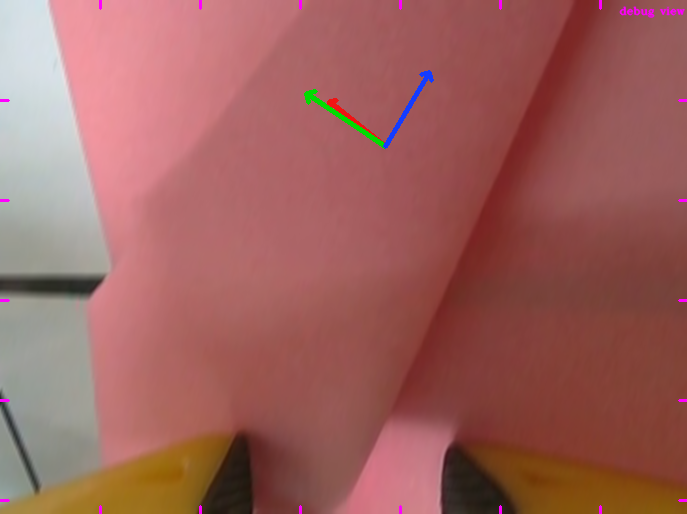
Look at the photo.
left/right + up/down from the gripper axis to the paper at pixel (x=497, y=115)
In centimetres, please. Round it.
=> 1 right and 5 up
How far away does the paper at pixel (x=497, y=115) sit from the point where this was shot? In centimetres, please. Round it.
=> 6
